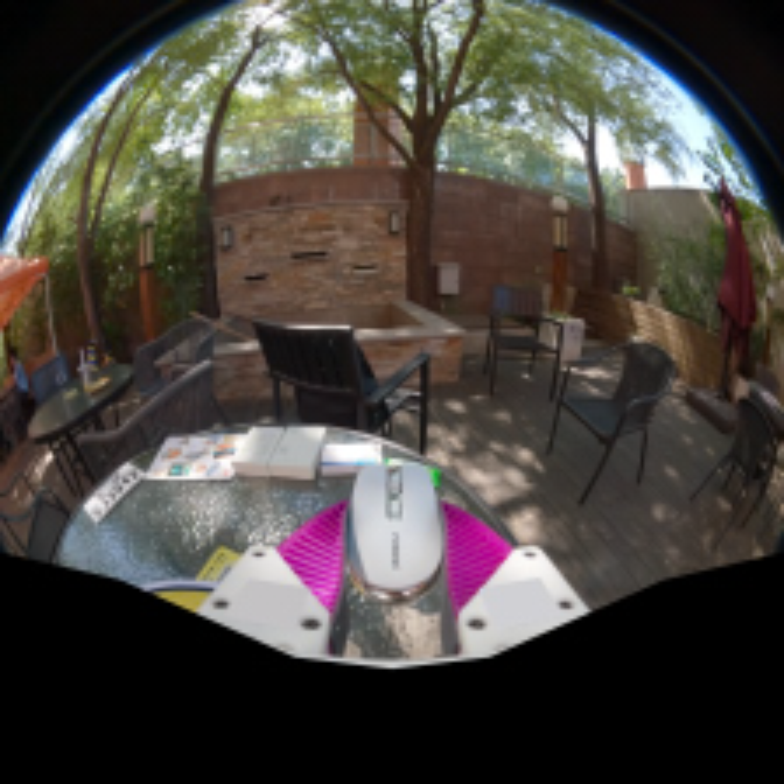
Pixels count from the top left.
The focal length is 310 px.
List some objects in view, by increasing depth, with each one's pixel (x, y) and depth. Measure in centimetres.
- yellow object: [190, 600], 23.8 cm
- yellow object: [222, 558], 31.4 cm
- round glass table: [162, 530], 32.9 cm
- white box: [295, 453], 50.5 cm
- white box: [257, 449], 50.6 cm
- black patio chair: [187, 404], 77.2 cm
- black patio chair: [330, 376], 101.2 cm
- black patio chair: [649, 376], 117.9 cm
- black patio chair: [159, 362], 196.4 cm
- black patio chair: [523, 306], 264.0 cm
- white box: [572, 327], 305.1 cm
- white box: [446, 271], 421.3 cm

